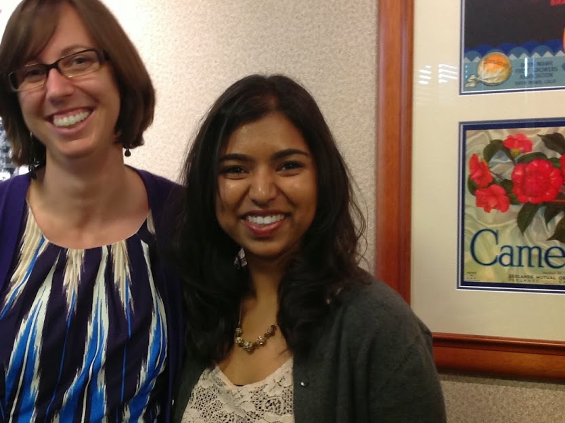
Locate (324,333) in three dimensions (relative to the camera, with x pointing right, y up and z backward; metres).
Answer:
(0.05, -0.15, -0.94)

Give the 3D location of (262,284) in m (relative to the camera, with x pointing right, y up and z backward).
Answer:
(-0.03, -0.10, -1.03)

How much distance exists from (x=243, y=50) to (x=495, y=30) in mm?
400

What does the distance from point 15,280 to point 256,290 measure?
0.35 meters

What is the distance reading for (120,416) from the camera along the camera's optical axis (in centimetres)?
101

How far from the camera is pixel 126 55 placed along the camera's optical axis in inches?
42.6

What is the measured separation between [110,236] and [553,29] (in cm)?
71

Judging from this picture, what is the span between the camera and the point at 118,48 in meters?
1.07

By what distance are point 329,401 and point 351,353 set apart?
0.06 metres

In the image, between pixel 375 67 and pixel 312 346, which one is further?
pixel 375 67

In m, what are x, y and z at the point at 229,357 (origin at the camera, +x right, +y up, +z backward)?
(-0.07, -0.20, -1.01)

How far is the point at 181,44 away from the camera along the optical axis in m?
1.35

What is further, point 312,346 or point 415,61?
point 415,61

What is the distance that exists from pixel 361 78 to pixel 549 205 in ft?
1.14

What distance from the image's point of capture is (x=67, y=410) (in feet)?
3.23

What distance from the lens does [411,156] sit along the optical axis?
1.23 metres

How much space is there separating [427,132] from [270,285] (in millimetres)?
382

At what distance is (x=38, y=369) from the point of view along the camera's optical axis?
99cm

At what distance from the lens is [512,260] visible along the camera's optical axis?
1.20 m

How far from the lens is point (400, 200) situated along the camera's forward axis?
123 cm

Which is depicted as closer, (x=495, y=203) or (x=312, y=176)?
(x=312, y=176)
